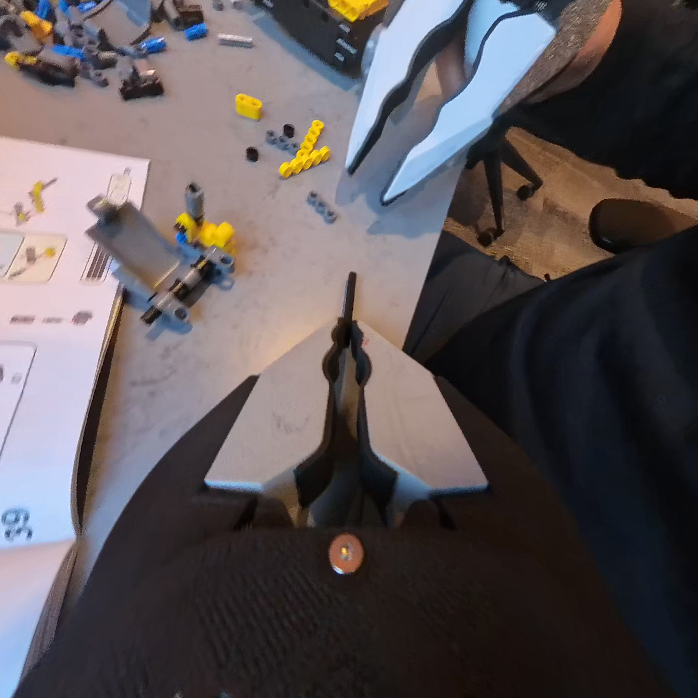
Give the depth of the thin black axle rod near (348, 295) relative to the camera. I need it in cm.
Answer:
Somewhere near 16.4 centimeters.
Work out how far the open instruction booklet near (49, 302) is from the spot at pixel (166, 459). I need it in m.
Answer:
About 0.109 meters apart.
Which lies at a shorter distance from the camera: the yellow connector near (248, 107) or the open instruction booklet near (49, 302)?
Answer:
Closer: the open instruction booklet
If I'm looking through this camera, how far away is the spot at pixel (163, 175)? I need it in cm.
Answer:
About 16.5 centimeters from the camera.
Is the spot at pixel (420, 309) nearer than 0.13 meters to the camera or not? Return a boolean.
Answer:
false
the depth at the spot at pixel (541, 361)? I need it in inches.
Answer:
7.0 inches.
